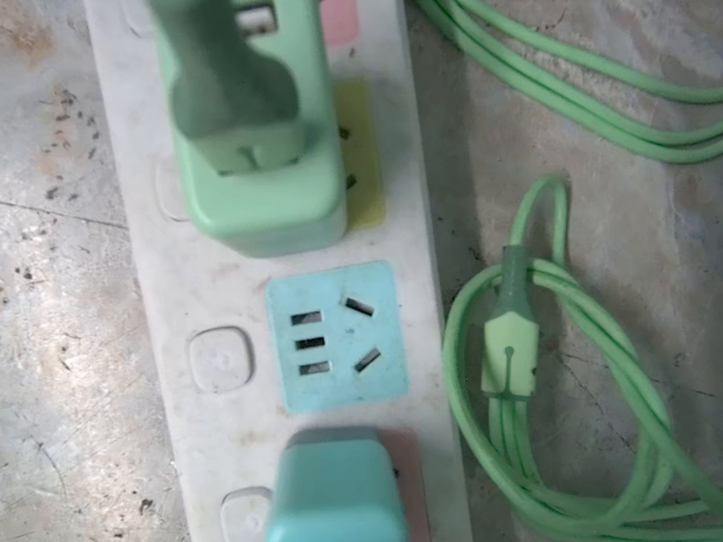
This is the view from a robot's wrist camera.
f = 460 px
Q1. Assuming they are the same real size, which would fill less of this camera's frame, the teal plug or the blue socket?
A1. The blue socket

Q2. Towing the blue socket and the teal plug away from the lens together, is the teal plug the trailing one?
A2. Yes

